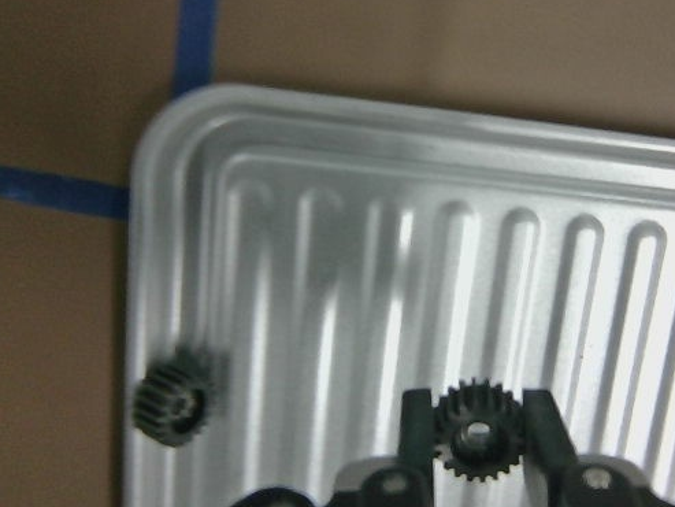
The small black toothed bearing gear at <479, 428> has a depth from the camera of six inches.
